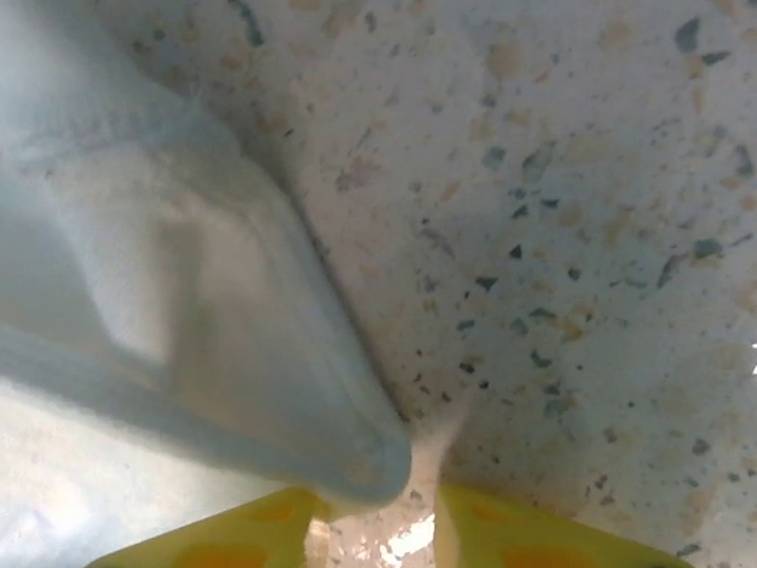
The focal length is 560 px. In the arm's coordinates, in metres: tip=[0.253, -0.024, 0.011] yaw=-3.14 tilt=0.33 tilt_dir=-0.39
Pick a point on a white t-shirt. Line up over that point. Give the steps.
White t-shirt: pixel (83, 311)
Spot straight below the gripper: (380, 511)
Error right in the picture: about -0.048 m
Error up in the picture: about 0.033 m
Picture right, in the arm's axes = (cos(yaw), sin(yaw)) = (cos(-3.14), sin(-3.14)) = (-1.000, -0.002)
Picture up, in the arm's axes = (-sin(yaw), cos(yaw)) = (0.002, -1.000)
Move = error right * picture right + error up * picture up = -0.048 * (-1.000, -0.002) + 0.033 * (0.002, -1.000) = (0.048, -0.033) m
Goal = tip + move = (0.253, -0.024) + (0.048, -0.033) = (0.301, -0.057) m
Distance to move = sqrt(0.048^2 + (-0.033)^2) = 0.058 m
Lined up before the move (within 0.02 m)? 0.058 >= 0.02, so no
